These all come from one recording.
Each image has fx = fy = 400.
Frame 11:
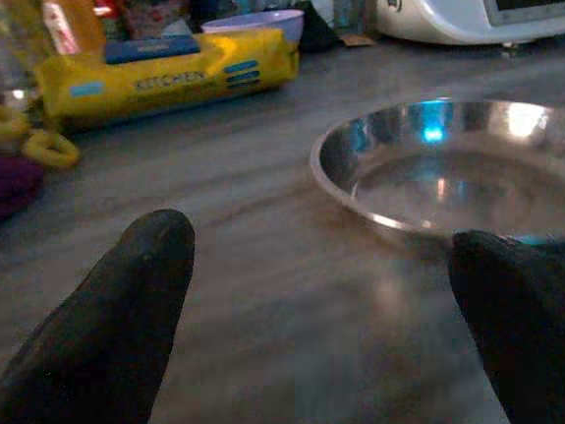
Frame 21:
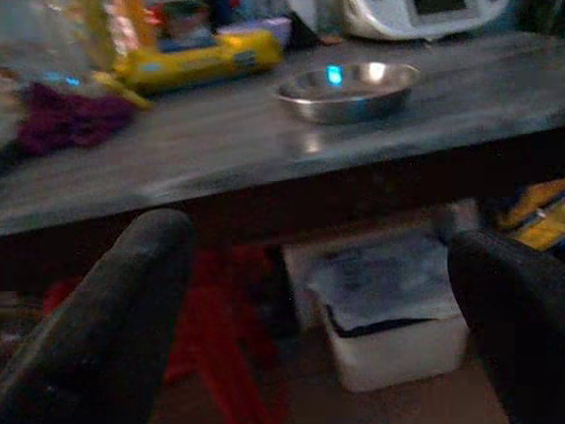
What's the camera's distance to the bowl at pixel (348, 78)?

Looks like 45.4 centimetres.

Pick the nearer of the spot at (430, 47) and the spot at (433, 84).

I'd say the spot at (433, 84).

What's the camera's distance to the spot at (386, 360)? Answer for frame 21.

It's 86.4 centimetres away.

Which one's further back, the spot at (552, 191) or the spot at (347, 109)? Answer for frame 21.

The spot at (552, 191) sits farther back.

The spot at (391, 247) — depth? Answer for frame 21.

It's 92.1 centimetres away.

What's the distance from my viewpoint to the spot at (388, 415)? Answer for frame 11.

Maybe 11.5 centimetres.

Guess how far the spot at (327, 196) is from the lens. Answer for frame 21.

Close to 34.2 centimetres.

